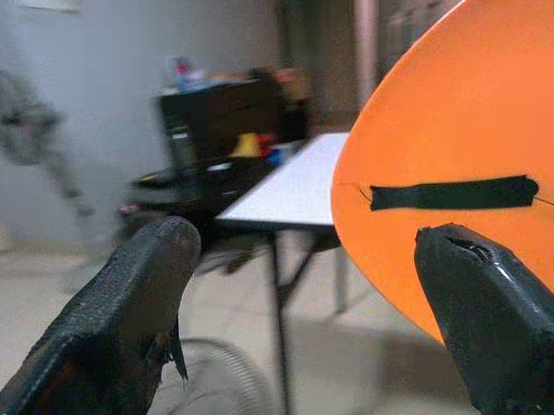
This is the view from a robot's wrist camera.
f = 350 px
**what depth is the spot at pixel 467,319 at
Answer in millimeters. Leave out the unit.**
76

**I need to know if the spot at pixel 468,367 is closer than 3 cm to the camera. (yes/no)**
no

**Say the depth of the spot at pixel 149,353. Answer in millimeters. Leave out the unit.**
70

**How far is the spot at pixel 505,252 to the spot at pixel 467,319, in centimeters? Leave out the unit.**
1.7

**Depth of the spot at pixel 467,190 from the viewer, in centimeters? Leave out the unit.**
17.9

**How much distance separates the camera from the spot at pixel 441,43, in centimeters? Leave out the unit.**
17.7

